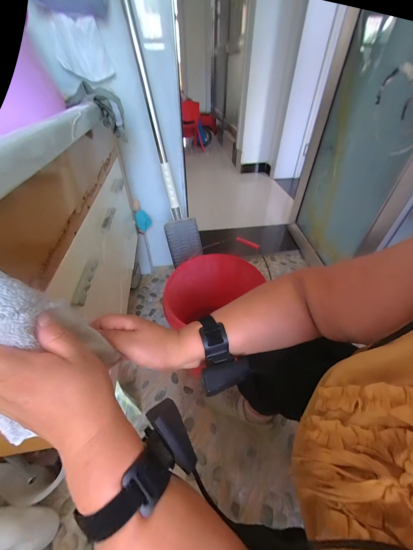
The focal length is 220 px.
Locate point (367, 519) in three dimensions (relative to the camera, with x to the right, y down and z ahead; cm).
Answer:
(13.0, 19.9, 18.0)

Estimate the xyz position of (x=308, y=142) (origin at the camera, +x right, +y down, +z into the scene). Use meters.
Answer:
(0.874, -1.131, 1.894)

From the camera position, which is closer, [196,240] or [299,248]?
[196,240]

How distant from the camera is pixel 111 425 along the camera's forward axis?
0.199 metres

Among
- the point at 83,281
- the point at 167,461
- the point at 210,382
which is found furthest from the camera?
the point at 83,281

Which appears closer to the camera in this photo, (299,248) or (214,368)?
(214,368)

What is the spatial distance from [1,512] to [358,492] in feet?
2.334

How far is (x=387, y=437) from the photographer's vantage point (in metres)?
0.187

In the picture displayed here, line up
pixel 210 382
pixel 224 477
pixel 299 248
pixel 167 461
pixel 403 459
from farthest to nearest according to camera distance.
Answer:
1. pixel 299 248
2. pixel 224 477
3. pixel 210 382
4. pixel 167 461
5. pixel 403 459

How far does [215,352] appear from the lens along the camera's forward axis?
31.5cm

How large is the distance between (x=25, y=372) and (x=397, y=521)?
31.1 cm

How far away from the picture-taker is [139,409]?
29.00 inches

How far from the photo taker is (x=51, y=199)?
759 mm

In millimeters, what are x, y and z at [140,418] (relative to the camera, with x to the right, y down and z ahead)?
(-217, 472, 730)

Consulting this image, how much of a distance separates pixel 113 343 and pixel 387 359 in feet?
0.978

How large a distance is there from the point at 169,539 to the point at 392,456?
19.4cm

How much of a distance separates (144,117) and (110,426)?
0.963m

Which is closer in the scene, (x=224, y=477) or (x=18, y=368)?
(x=18, y=368)

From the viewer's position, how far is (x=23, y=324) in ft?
0.598

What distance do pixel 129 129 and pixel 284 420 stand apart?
113.8cm

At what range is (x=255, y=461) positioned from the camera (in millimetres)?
659

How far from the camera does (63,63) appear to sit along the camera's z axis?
688mm

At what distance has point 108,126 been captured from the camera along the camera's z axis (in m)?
0.553
